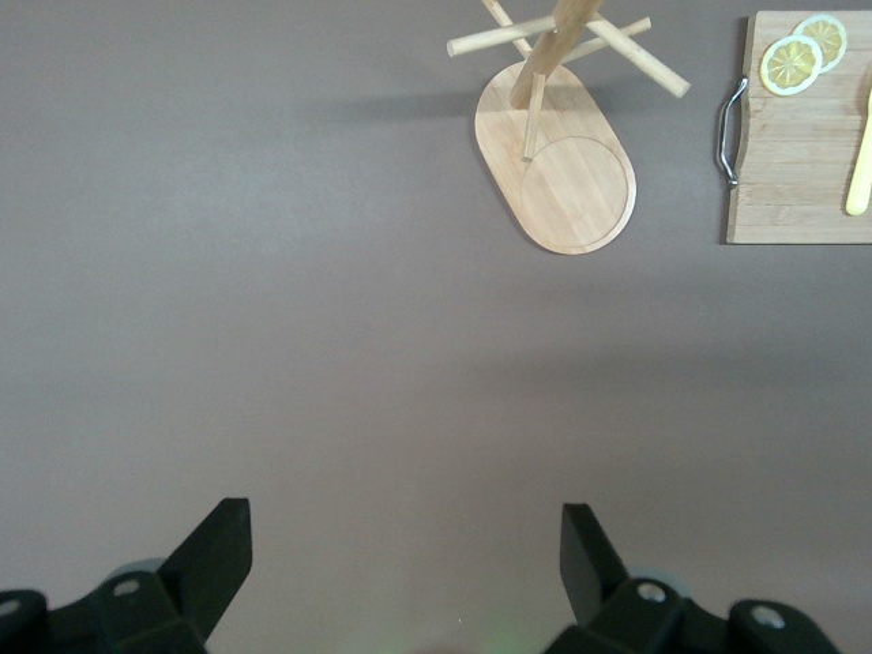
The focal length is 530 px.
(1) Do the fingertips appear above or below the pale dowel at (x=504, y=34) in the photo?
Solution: Below
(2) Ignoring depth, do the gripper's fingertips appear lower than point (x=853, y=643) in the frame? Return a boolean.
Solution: False
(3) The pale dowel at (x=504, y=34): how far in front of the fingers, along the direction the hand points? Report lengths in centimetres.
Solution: ~19.4 centimetres
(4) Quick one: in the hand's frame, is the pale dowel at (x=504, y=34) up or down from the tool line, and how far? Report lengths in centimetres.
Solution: Up 23.7 centimetres
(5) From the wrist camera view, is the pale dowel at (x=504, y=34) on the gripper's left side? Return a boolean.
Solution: False
